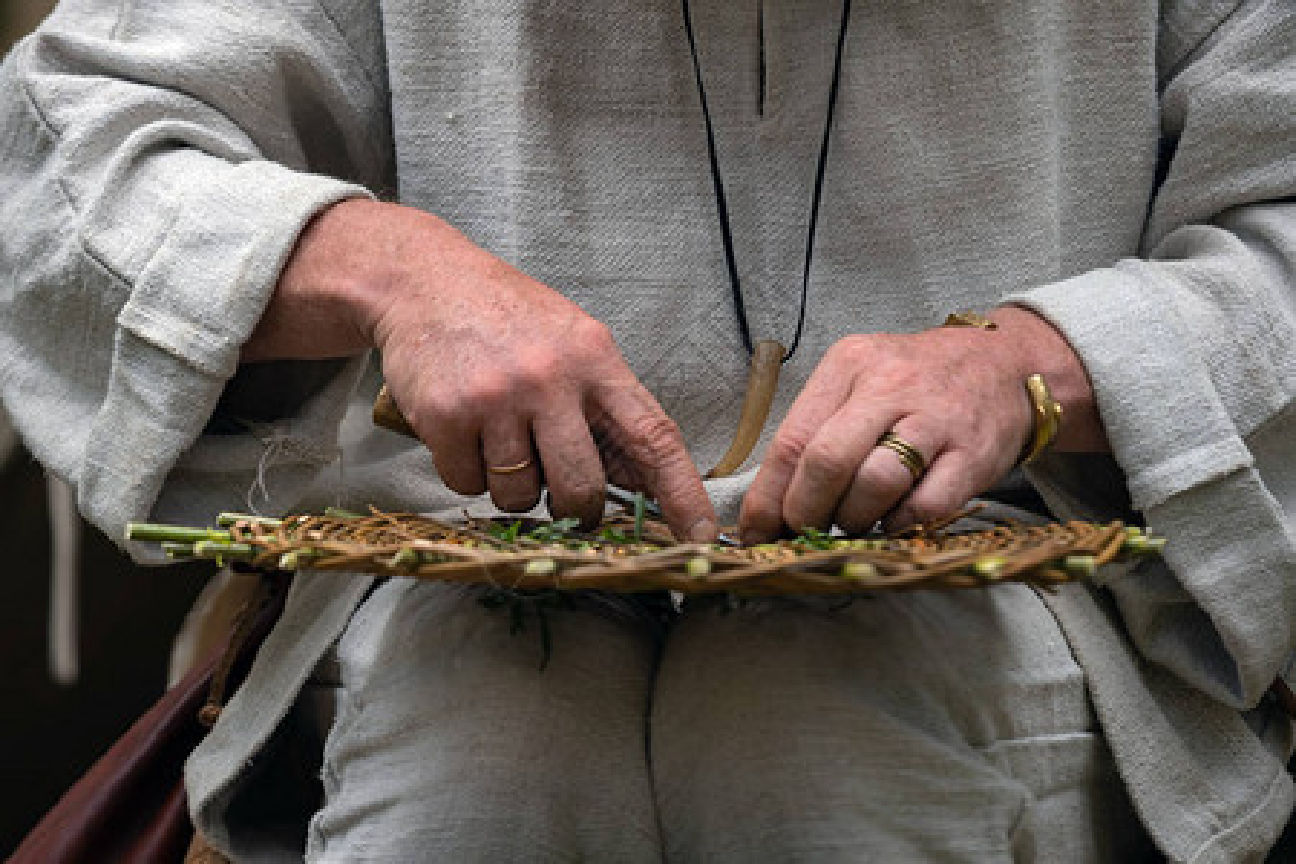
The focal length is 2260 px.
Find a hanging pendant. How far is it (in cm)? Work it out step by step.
Pixel: (753, 407)
Endpoints: (727, 476), (776, 344)
Size in the image = √((776 - 727)² + (476 - 344)²) = 141 px
Real size ≈ 6.6 cm
Distance = focal length × real size / size in the image = 2260 × 6.6 / 141 = 105.8 cm
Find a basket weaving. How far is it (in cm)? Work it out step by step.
Pixel: (655, 554)
Endpoints: (136, 537), (1147, 545)
Size in the image = √((1147 - 136)² + (545 - 537)²) = 1011 px
Real size ≈ 35.1 cm
Distance = focal length × real size / size in the image = 2260 × 35.1 / 1011 = 78.5 cm
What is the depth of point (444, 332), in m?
0.913
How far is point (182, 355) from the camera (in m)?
0.950
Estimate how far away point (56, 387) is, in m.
1.016
